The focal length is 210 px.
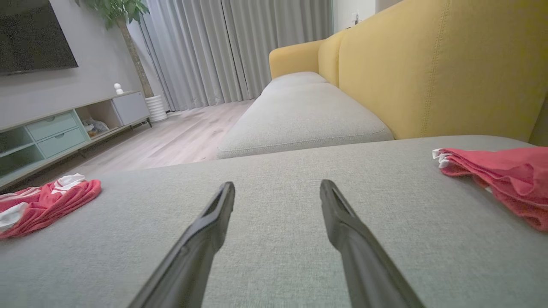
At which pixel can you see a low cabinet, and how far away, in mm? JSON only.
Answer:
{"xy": [64, 124], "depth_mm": 1818}

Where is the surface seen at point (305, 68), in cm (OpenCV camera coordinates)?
(39.0, -129.1, 263.2)

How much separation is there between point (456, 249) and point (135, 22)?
15.005 ft

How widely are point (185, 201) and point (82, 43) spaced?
3.320 m

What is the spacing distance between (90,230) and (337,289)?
35.3 centimetres

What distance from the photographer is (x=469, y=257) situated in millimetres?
181

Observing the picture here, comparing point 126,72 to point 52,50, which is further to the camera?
point 126,72

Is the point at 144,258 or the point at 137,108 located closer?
the point at 144,258

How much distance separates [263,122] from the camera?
2.453 feet

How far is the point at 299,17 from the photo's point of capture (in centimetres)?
317.8

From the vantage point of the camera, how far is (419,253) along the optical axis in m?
0.193

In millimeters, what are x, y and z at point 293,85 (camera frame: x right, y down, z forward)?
(137, -611, 1505)

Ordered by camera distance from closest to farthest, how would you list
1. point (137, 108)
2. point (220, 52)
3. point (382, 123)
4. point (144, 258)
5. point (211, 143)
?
1. point (144, 258)
2. point (382, 123)
3. point (211, 143)
4. point (137, 108)
5. point (220, 52)

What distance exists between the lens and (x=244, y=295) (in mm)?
186

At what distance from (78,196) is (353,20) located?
2.507m

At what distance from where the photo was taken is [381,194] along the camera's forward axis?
10.61 inches

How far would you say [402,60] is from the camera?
22.36 inches

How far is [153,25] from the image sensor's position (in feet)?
10.989
